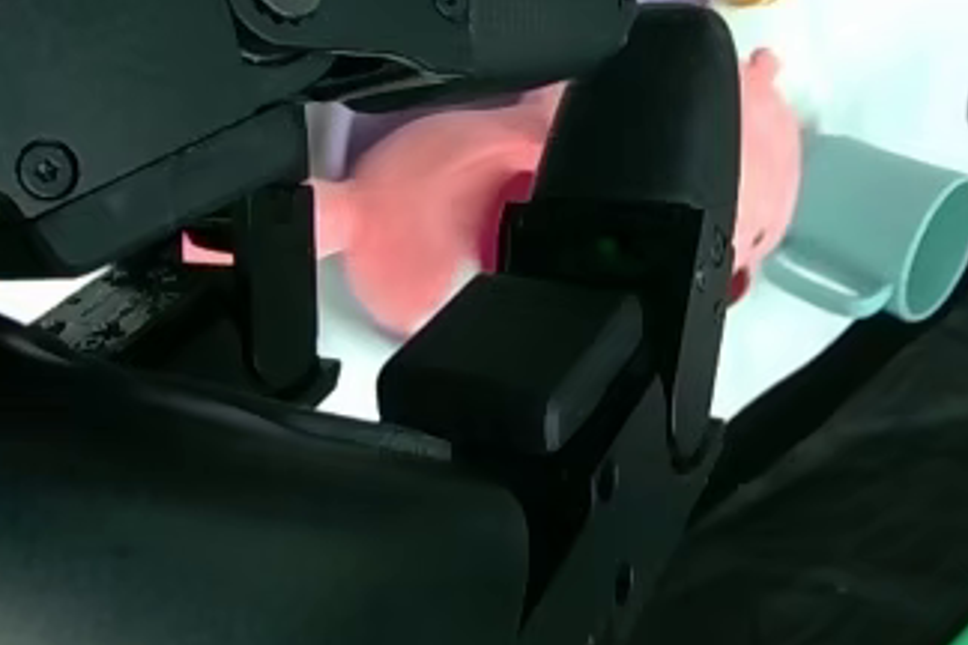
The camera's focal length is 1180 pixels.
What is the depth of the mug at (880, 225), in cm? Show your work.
Physical size ≈ 8.2 cm
Endpoints: (851, 314), (904, 155)
Size in pixels = √((904 - 851)² + (314 - 155)²) = 168 px
Distance = focal length · physical size / size in pixels = 1180 · 8.2 / 168 = 57.6 cm
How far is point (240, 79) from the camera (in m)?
0.087
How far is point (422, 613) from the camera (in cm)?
8.0
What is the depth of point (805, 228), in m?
0.590
